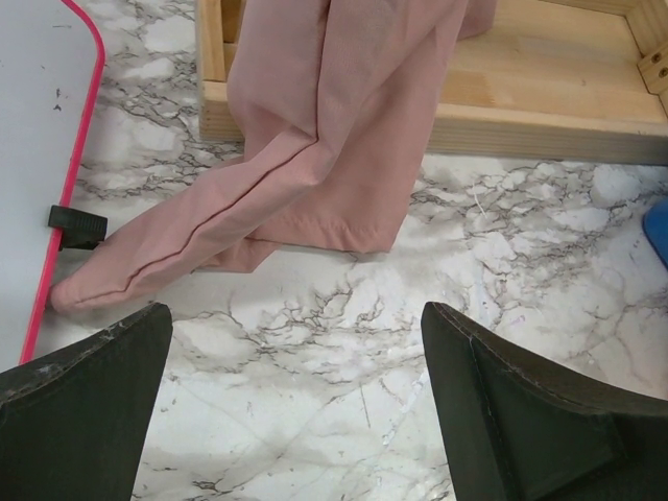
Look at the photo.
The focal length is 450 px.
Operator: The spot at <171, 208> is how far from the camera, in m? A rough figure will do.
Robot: 0.26 meters
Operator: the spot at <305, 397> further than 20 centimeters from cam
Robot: Yes
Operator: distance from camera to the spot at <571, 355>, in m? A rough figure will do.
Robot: 0.40 meters
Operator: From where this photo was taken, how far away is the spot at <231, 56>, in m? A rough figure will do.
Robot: 0.38 meters
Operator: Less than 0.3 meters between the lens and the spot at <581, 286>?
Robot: No
